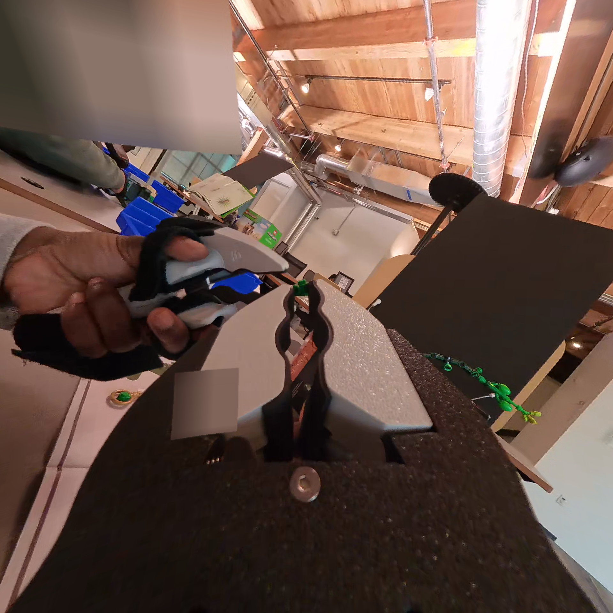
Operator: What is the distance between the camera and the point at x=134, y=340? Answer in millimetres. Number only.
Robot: 160
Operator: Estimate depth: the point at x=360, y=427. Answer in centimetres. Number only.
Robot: 6.5
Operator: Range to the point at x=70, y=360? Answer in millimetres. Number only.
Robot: 145
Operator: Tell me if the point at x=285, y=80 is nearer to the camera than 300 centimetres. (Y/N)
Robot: N.
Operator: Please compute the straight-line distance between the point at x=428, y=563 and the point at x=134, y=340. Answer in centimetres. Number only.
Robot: 17.4
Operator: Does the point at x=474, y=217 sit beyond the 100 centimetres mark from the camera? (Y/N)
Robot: N.
